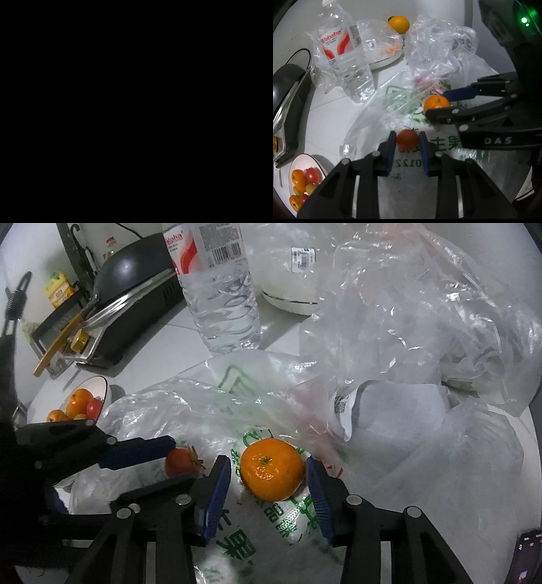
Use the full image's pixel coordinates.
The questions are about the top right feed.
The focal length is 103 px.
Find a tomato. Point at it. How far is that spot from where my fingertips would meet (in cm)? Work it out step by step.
Where the fingertips would meet: pixel (406, 135), depth ≈ 13.1 cm
Tomato: pixel (407, 142), depth ≈ 11.7 cm
Forward = object depth − fingertip depth = 11.7 − 13.1 = -1.4 cm
Right of the fingertips ≈ 0.1 cm
Down from the fingertips ≈ 0.4 cm
Total distance = √(forward² + right² + down²) = √((-1.4)² + 0.1² + 0.4²) = 1.5 cm
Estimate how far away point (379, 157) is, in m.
0.07
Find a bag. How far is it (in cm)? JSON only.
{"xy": [407, 185], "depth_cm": 10.4}
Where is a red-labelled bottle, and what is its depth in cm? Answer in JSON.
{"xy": [347, 57], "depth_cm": 12.6}
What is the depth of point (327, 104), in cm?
21.7
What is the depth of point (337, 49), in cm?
10.9
